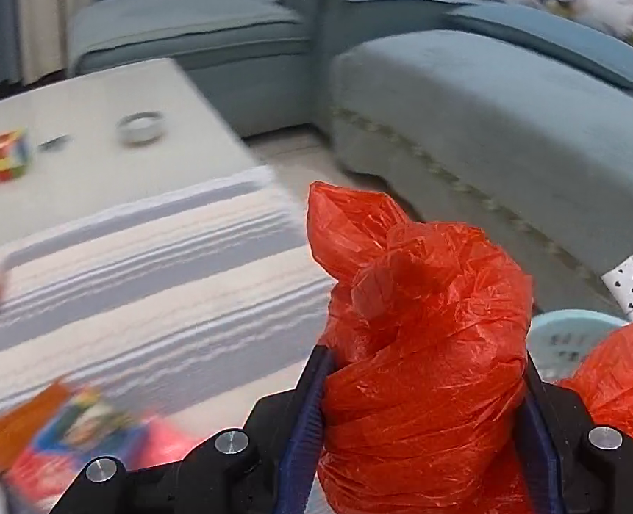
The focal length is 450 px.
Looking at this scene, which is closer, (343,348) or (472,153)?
(343,348)

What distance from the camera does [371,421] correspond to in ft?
0.307

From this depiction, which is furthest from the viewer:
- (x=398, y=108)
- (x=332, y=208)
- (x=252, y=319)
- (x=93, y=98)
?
(x=398, y=108)

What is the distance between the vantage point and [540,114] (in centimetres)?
73.6

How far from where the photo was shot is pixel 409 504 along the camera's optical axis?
92 mm

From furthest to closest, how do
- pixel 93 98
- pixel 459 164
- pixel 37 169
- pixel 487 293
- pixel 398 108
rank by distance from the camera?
pixel 398 108 → pixel 459 164 → pixel 93 98 → pixel 37 169 → pixel 487 293

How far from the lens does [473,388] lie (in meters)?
0.087

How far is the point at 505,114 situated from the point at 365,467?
2.702 feet

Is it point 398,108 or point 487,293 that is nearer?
point 487,293

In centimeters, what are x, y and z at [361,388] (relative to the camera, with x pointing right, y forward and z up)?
(0.9, 9.6, -2.9)

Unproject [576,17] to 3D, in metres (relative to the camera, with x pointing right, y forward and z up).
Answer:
(0.708, 1.008, 0.700)

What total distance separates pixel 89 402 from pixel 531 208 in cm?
78.6

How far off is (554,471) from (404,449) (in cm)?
3.4

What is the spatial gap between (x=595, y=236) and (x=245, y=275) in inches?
23.63

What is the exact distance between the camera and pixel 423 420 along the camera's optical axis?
0.089m

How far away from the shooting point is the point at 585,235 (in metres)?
0.690

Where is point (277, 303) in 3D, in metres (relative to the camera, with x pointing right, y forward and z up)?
(-0.034, 0.391, -0.040)

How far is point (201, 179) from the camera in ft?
1.821

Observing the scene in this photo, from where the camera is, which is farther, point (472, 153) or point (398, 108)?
point (398, 108)

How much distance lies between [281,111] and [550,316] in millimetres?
1140

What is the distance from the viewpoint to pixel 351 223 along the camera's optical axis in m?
0.129

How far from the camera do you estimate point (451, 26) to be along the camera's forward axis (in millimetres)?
1170

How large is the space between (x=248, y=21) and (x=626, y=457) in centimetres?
134.3
